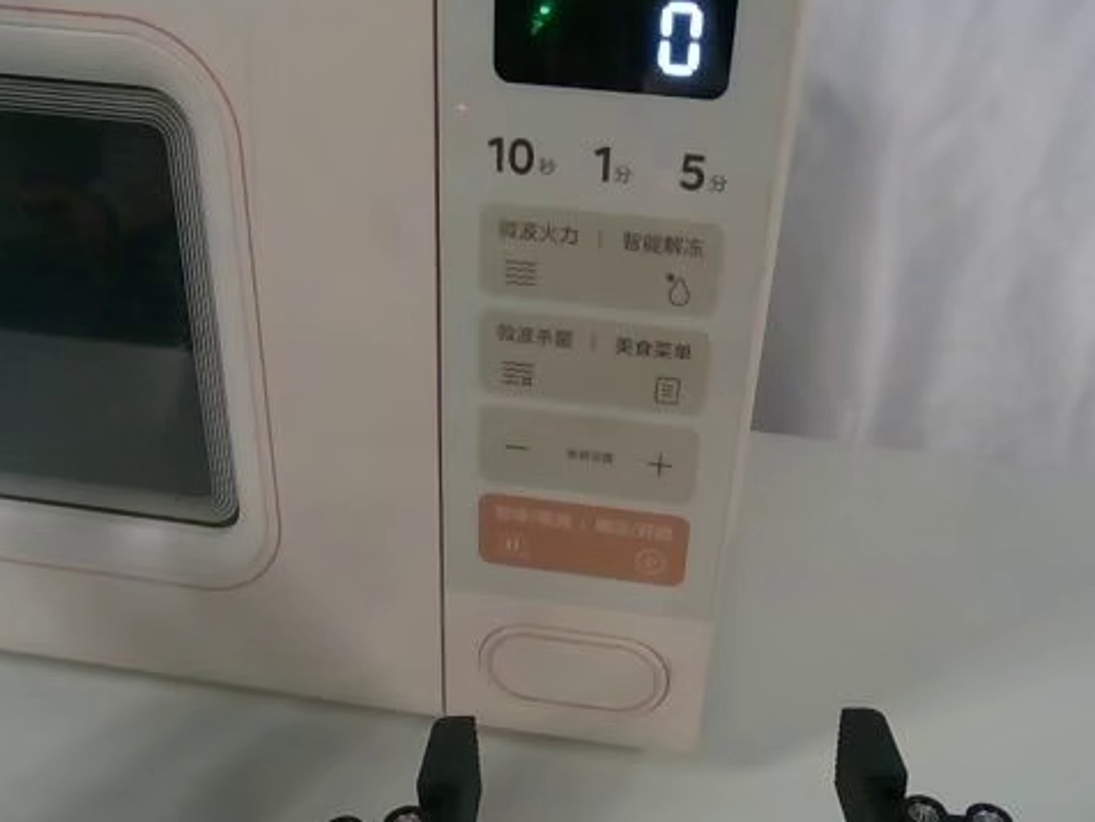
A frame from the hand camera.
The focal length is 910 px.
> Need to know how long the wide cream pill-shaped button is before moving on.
58 millimeters
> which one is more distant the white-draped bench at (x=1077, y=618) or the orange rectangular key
the white-draped bench
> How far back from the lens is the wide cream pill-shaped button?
273 millimeters
